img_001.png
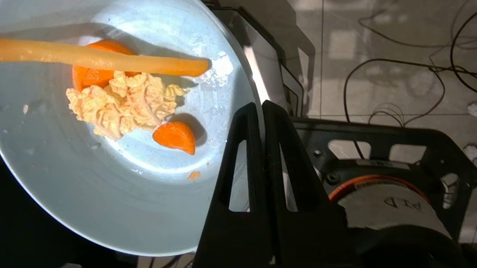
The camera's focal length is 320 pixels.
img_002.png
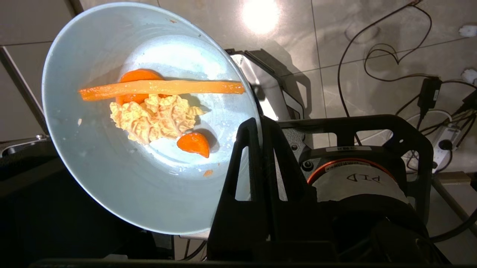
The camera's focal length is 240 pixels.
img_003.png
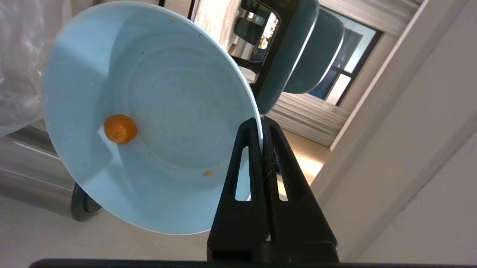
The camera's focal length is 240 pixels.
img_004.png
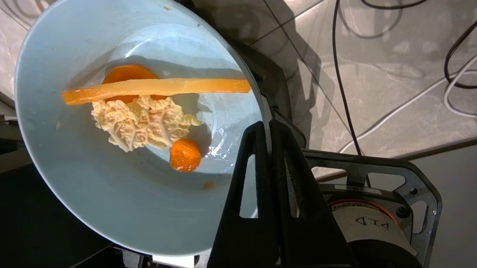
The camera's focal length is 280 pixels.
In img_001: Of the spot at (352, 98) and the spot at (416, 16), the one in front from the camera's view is the spot at (416, 16).
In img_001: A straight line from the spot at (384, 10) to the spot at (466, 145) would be 57 cm long.
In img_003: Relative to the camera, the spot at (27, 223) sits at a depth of 49 cm.
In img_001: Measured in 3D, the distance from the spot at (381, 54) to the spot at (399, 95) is 16 cm.
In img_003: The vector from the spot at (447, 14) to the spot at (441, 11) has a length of 2 cm.
